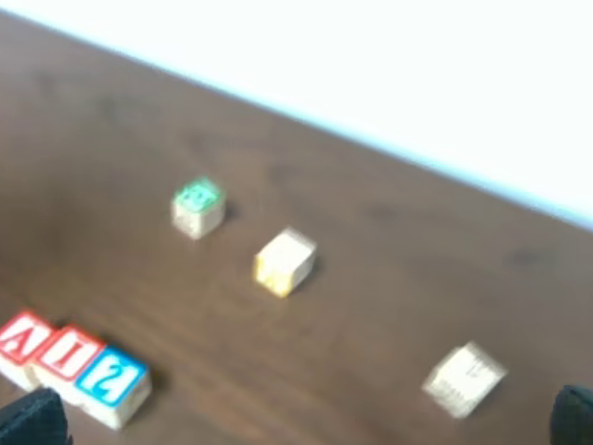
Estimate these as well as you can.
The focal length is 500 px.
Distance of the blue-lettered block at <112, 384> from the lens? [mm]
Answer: 283
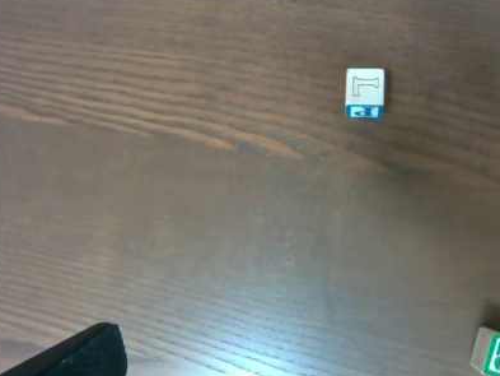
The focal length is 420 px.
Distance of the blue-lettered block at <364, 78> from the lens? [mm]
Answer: 323
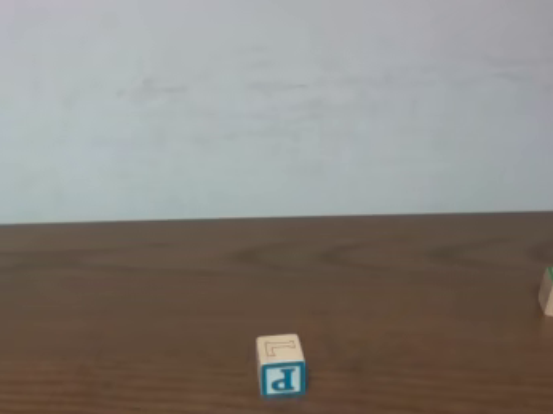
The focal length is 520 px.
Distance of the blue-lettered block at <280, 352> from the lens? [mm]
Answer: 348
